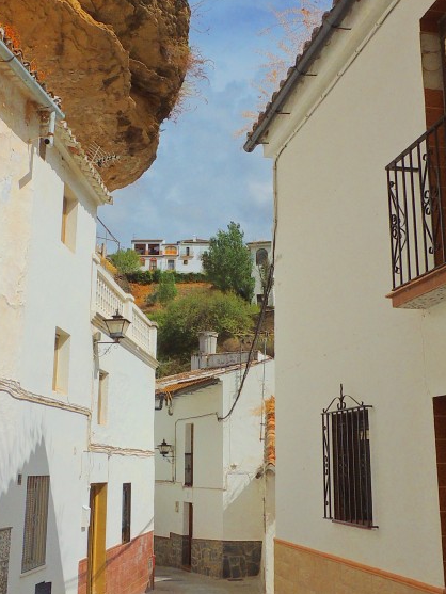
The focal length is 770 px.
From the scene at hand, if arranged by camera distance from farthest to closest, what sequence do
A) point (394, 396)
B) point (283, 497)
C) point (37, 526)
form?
point (37, 526)
point (283, 497)
point (394, 396)

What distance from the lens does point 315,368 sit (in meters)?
8.00

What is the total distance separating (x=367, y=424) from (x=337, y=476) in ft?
2.72

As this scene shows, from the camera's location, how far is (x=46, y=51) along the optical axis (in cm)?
1286

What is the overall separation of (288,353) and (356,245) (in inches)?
90.3

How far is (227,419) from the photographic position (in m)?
23.2

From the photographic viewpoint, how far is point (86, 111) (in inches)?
575

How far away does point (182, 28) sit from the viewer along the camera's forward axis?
15.4 meters

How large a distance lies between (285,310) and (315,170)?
5.78 ft

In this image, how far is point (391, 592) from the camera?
597 cm

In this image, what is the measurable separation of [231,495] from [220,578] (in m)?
2.47

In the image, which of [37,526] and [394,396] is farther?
[37,526]

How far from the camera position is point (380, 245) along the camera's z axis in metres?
6.50

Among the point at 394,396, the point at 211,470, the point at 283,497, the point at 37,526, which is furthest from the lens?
the point at 211,470

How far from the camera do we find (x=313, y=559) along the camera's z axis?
7.66m

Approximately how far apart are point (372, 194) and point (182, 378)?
73.0ft

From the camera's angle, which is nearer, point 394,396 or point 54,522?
point 394,396

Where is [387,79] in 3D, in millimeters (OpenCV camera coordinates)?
(1390, -1842, 6518)

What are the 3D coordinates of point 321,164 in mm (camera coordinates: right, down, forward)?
(1027, -1385, 8053)

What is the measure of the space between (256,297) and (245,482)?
35220 mm

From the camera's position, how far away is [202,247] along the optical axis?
78.9 meters

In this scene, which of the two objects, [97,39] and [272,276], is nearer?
[272,276]

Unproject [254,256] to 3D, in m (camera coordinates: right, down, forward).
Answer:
(2.65, -3.48, 65.66)
